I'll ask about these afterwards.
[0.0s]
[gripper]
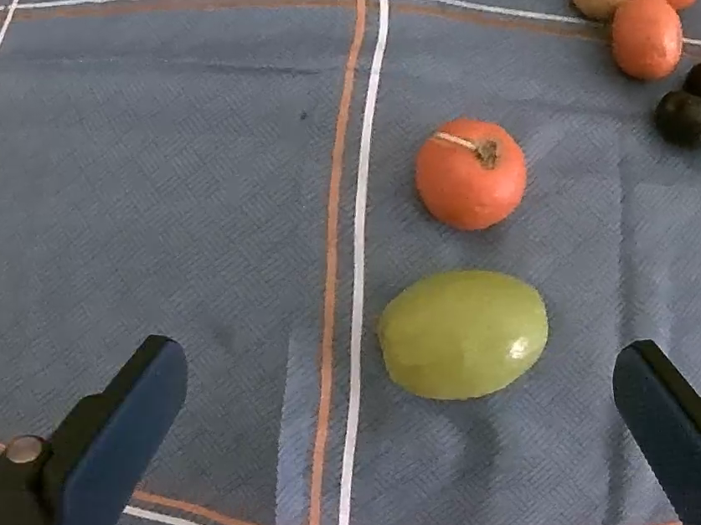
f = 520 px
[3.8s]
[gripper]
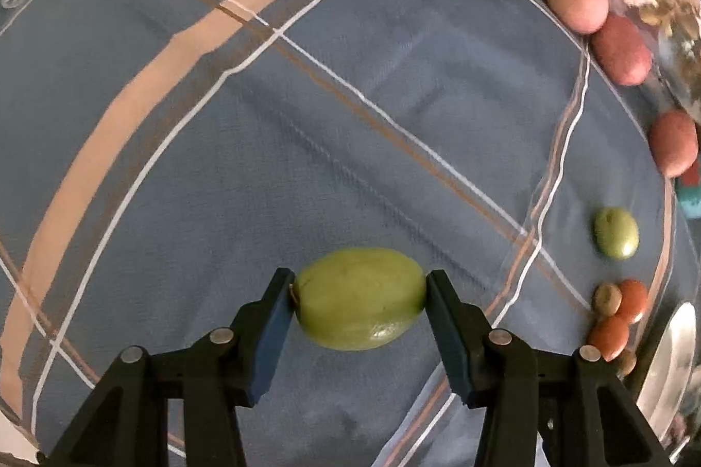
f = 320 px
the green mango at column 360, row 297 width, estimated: 5 centimetres.
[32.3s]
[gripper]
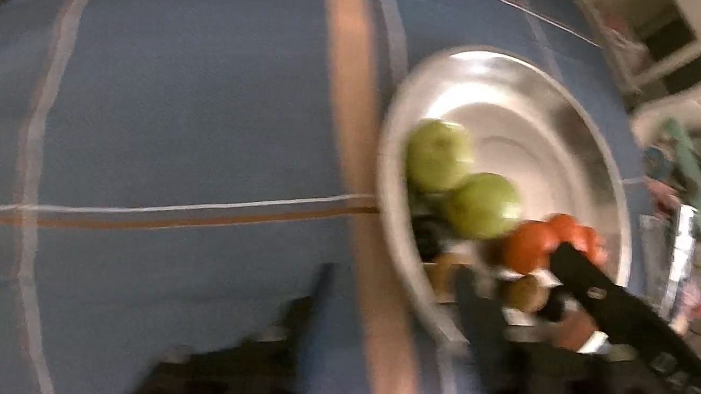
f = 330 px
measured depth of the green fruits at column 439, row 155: 15 centimetres.
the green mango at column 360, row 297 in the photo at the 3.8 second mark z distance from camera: 10 centimetres.
